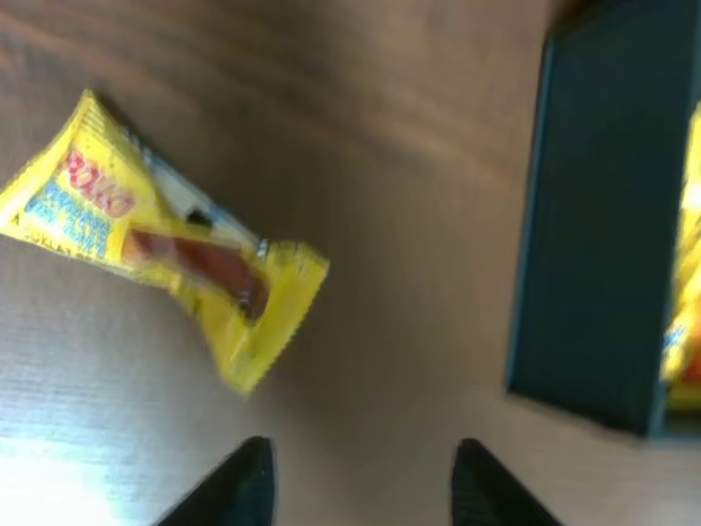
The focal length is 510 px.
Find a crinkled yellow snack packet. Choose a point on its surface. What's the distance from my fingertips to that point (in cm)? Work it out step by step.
Where the fingertips would meet: pixel (354, 464), depth ~ 9.5 cm
Crinkled yellow snack packet: pixel (96, 203), depth ~ 15.6 cm
Forward = object depth - fingertip depth = 15.6 - 9.5 = 6.1 cm
Right of the fingertips ~ -8.0 cm
Down from the fingertips ~ -5.8 cm
Distance = sqrt(forward**2 + right**2 + down**2) = sqrt(6.1**2 + (-8.0)**2 + (-5.8)**2) = 11.6 cm
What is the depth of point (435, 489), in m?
0.236
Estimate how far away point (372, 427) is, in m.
0.224
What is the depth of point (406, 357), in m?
0.231
